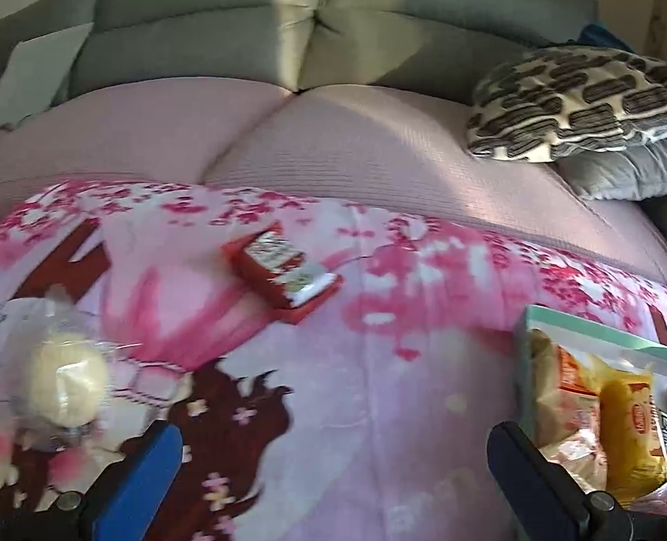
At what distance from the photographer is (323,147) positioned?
1.453 feet

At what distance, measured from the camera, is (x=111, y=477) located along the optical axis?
2.56 inches

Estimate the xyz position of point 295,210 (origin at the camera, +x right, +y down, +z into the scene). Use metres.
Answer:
(-0.035, -0.055, 0.328)

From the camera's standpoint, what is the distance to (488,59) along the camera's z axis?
2.314 feet

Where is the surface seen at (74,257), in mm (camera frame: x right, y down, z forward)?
(-219, -19, 251)

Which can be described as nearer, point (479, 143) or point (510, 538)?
point (510, 538)

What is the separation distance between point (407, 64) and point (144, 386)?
0.826m

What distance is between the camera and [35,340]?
0.612 ft

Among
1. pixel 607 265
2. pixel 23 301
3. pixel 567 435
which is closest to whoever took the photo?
pixel 567 435

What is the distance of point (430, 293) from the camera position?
0.267 meters

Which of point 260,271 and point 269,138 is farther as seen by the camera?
point 269,138

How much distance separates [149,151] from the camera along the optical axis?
46.7 centimetres

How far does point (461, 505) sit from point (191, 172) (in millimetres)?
470

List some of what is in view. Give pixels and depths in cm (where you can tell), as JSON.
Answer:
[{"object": "patterned pillow", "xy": [593, 99], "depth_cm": 35.8}, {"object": "red packet", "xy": [283, 272], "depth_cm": 24.2}, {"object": "grey pillow", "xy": [654, 164]}, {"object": "grey sofa", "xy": [215, 33], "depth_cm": 75.9}]

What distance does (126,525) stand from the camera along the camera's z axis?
0.191 ft

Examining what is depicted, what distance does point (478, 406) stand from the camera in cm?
19.9

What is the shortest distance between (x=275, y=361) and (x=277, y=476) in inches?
2.81

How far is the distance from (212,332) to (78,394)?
9.7 cm
